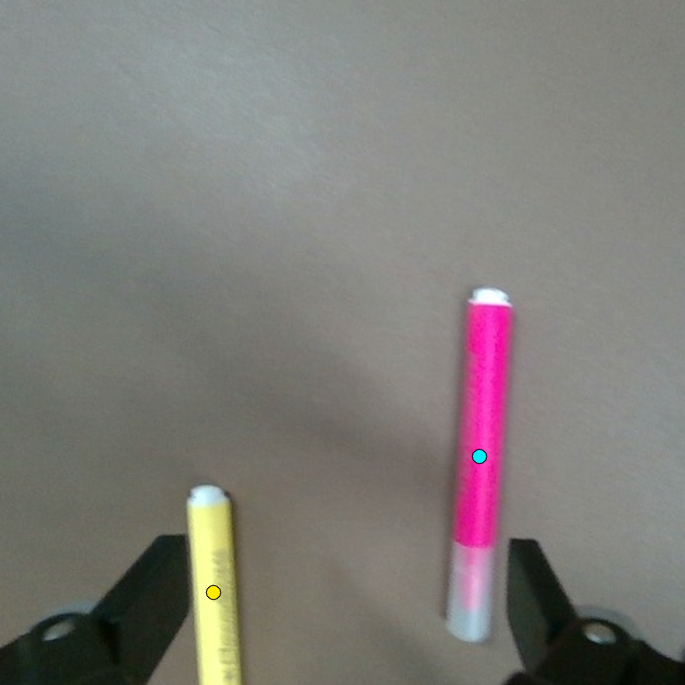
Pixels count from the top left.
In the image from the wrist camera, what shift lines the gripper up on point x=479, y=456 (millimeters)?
The move is 45 millimeters right and 20 millimeters up.

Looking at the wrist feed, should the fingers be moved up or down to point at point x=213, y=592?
Down, in the camera frame.

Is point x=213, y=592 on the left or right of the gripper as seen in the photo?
Looks like left.

